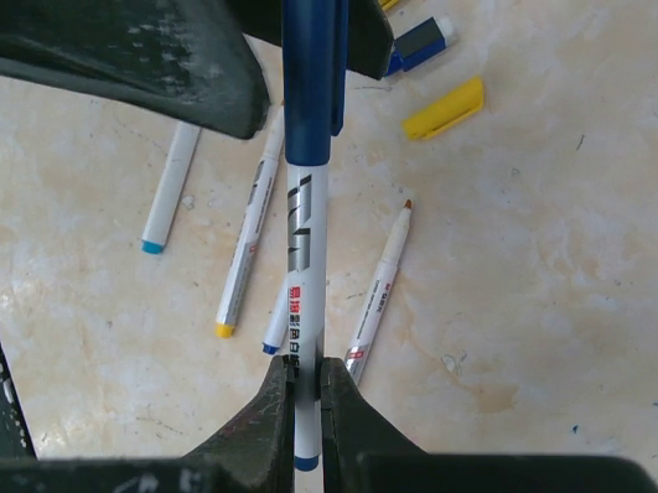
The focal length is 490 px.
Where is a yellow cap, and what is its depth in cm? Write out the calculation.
Position in the image: (465, 102)
Edge pixels: (407, 136), (483, 89)
Span in pixels = √((483 - 407)² + (136 - 89)²) = 89 px
True span ≈ 4.0 cm
Depth = focal length × true span / span in pixels = 490 × 4.0 / 89 = 22.0 cm
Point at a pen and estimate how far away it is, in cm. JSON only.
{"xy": [242, 265], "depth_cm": 26.2}
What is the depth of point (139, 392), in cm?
28.9
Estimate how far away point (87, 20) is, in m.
0.088
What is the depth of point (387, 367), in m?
0.247
